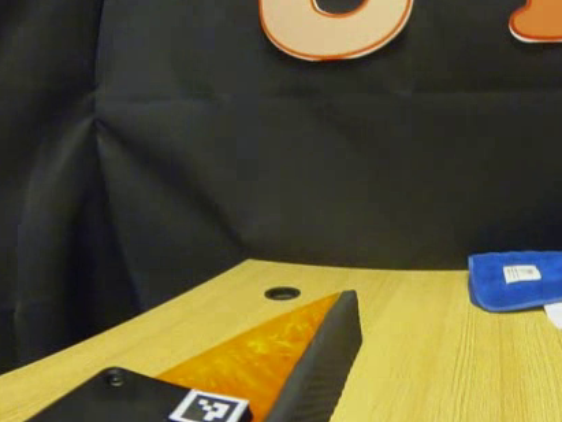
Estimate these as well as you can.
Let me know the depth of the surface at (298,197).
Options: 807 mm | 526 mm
807 mm
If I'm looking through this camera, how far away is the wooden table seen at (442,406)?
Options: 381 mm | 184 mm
381 mm
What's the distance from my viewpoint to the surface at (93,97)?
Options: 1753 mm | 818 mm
818 mm
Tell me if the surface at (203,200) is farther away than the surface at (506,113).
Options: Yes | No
Yes
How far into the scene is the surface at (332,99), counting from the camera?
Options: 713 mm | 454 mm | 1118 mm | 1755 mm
713 mm
